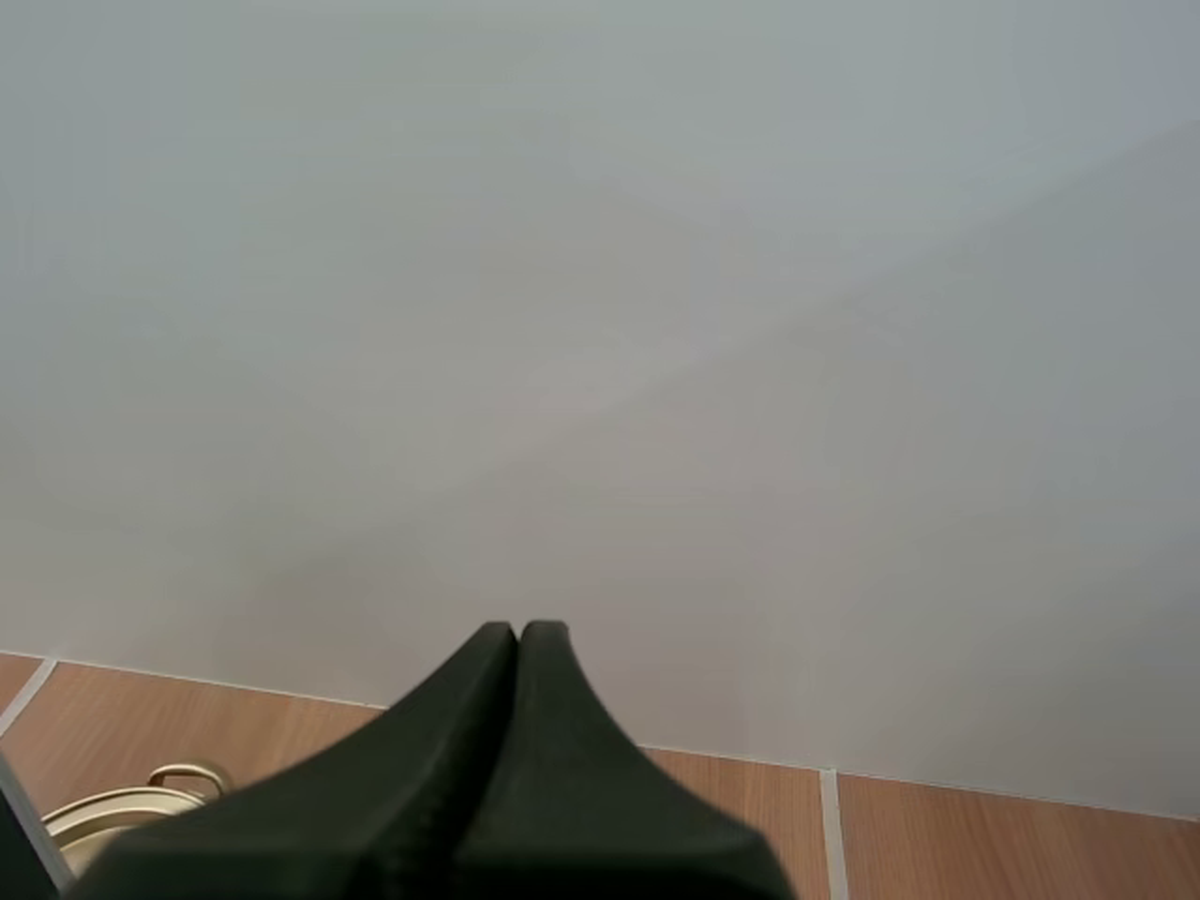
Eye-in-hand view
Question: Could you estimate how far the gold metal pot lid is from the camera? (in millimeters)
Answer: 414

